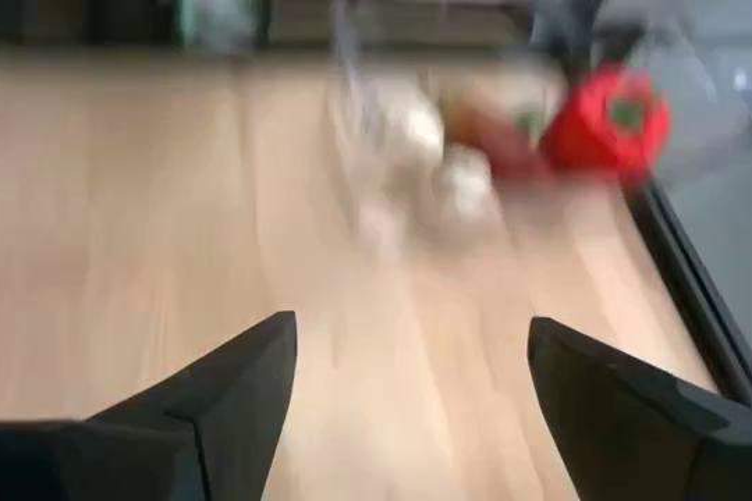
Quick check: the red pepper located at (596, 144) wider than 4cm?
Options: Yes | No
Yes
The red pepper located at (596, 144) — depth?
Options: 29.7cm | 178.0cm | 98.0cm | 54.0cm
29.7cm
